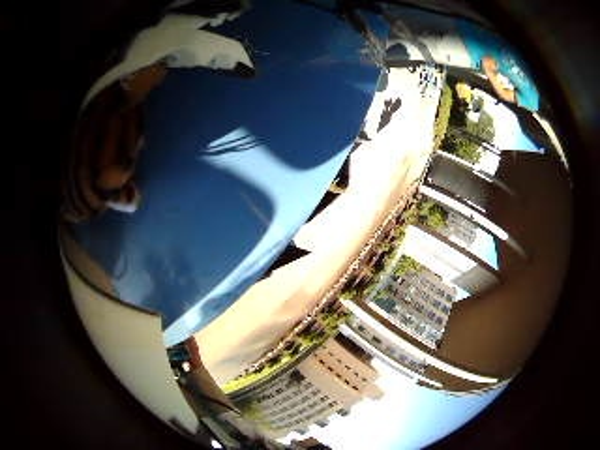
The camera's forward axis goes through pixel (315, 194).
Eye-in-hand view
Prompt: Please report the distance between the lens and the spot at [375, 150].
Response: Around 2030 millimetres.

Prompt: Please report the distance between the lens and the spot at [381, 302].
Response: Around 5152 millimetres.

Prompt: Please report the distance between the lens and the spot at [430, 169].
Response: Around 5787 millimetres.

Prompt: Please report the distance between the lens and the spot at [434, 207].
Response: Around 5376 millimetres.

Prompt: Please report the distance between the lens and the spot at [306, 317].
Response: Around 3719 millimetres.

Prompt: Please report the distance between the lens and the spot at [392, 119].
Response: Around 1957 millimetres.

